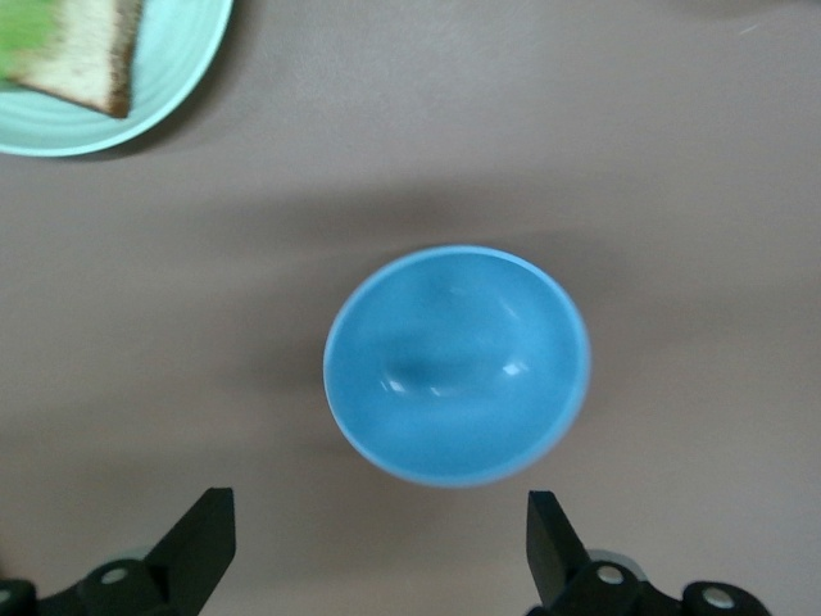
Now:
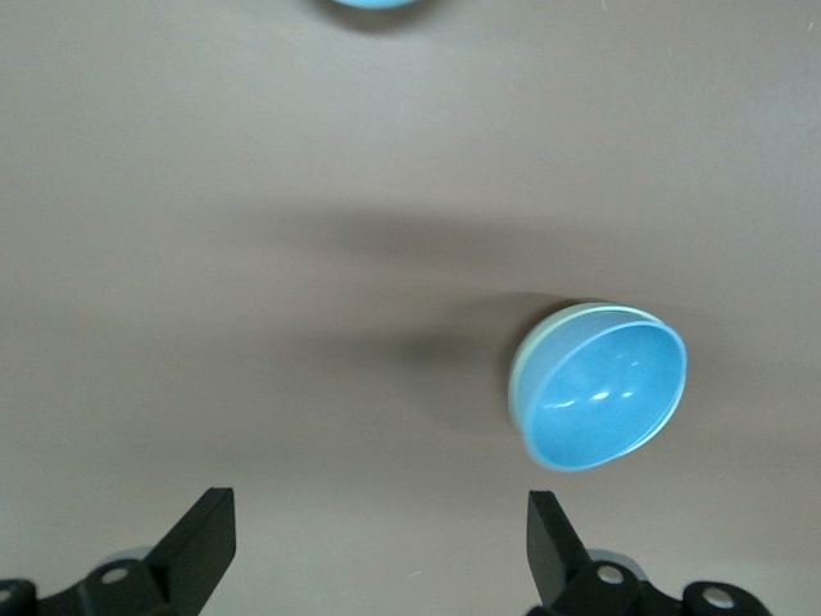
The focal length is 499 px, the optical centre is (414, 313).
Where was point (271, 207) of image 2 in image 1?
[718, 250]
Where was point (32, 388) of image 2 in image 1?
[428, 516]
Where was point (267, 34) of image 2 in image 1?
[730, 35]
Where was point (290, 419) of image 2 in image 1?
[720, 493]
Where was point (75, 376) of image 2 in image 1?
[476, 494]
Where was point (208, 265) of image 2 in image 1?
[639, 335]
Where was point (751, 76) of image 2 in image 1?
out of view
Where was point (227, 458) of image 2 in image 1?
[642, 551]
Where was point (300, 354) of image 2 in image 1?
[739, 417]
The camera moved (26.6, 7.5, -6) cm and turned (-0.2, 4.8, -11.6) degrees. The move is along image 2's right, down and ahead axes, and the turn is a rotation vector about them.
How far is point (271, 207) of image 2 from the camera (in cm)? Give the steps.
Same point in image 1: (718, 250)
Lens distortion: small
Corrected for the turn = (718, 250) rotated by (0.2, -4.8, 11.6) degrees = (670, 307)
Disparity in x = 670 - 271 = 399 px
Pixels from centre = 670 - 414 = 256 px
Depth = (focal length · move right - pixels from centre · move ahead) / disparity = (499 · 26.6 - 256 · (-6)) / 399 = (13273.4 - (-1536)) / 399 = 14809.4 / 399 = 37.1 cm
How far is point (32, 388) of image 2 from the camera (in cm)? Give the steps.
Same point in image 1: (428, 516)
Lens distortion: small
Corrected for the turn = (428, 516) rotated by (0.2, -4.8, 11.6) degrees = (345, 509)
Disparity in x = 345 - 32 = 313 px
Pixels from centre = 345 - 414 = -69 px
Depth = (focal length · move right - pixels from centre · move ahead) / disparity = (499 · 26.6 - (-69) · (-6)) / 313 = (13273.4 - 414) / 313 = 12859.4 / 313 = 41.1 cm
